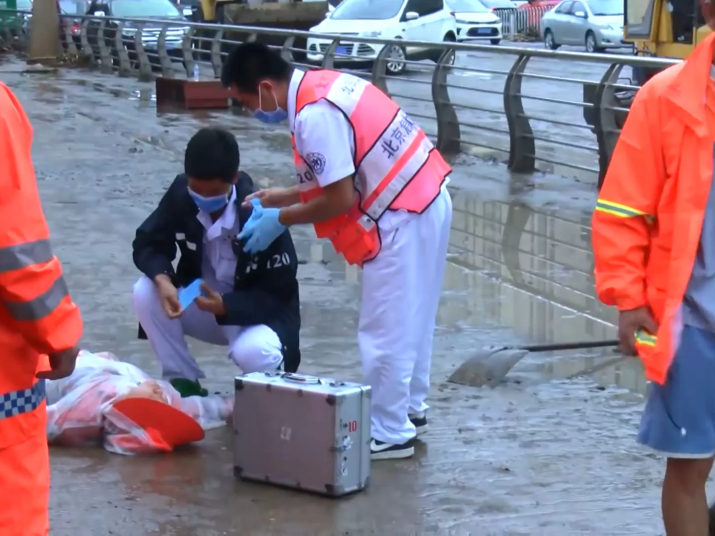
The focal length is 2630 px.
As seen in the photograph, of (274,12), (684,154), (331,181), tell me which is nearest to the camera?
(684,154)

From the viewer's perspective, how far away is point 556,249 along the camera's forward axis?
17314 mm

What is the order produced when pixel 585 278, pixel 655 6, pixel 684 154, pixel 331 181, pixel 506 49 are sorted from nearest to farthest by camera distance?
pixel 684 154, pixel 331 181, pixel 585 278, pixel 506 49, pixel 655 6

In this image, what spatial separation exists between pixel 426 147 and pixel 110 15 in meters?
47.3

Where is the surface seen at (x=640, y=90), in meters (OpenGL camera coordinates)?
(0.70, 0.44, -6.54)

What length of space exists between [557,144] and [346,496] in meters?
17.6

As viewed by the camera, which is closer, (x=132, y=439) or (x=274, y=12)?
(x=132, y=439)

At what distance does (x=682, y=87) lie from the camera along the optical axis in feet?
20.9

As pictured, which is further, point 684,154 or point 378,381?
point 378,381

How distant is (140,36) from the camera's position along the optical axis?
46.8 meters

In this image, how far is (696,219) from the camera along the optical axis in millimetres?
6319

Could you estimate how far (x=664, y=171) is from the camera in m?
6.45

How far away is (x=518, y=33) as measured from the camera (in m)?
79.8

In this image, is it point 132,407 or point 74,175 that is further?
point 74,175

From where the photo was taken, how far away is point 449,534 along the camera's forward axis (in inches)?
324

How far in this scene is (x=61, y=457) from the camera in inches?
381

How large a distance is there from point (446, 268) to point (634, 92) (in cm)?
550

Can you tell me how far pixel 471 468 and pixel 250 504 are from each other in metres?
1.05

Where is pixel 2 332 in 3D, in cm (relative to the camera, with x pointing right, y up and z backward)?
(-76, -14, -561)

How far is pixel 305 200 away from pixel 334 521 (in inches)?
55.2

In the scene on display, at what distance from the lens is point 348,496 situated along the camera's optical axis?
349 inches

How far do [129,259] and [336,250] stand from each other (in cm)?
726

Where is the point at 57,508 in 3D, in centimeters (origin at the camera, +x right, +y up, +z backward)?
(-99, -79, -870)
